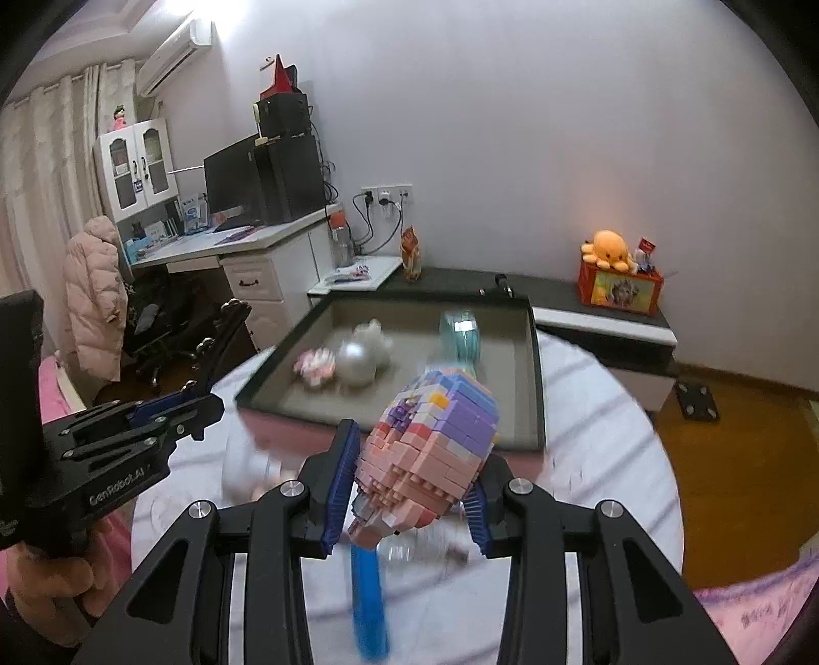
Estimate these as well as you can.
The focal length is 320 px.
- I'm curious how wide the pale round toy at (357, 363) is. Report lengths in m. Return JSON.
- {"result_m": 0.045}
- From the orange plush at (607, 250), how far is the pale round toy at (357, 363), in m? Return JSON.
- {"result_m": 1.038}
- How far is the pale round toy at (357, 363) from me, looking through this camera, in m? Return JSON.
- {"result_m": 0.339}
